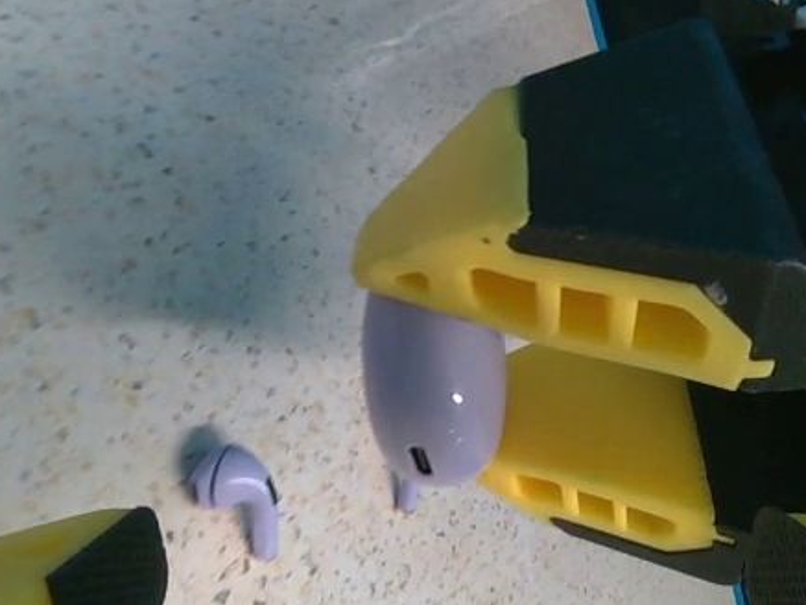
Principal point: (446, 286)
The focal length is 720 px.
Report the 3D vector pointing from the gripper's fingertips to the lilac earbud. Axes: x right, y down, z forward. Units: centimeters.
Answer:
(-5.1, 1.4, 7.6)
